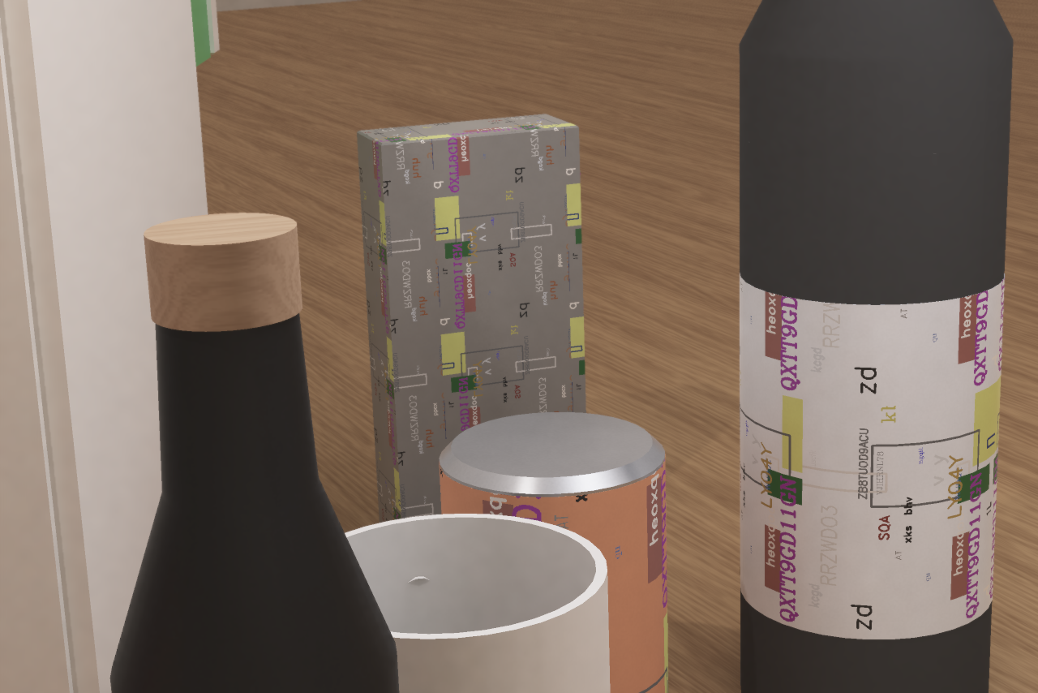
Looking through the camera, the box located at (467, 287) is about 77.1 centimetres away.
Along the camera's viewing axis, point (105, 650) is 54.5 centimetres out.
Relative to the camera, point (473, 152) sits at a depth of 75.7 centimetres.
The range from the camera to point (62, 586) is 53.0 centimetres.
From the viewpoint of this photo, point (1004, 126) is 59.6 centimetres away.
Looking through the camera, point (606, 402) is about 101.5 centimetres away.
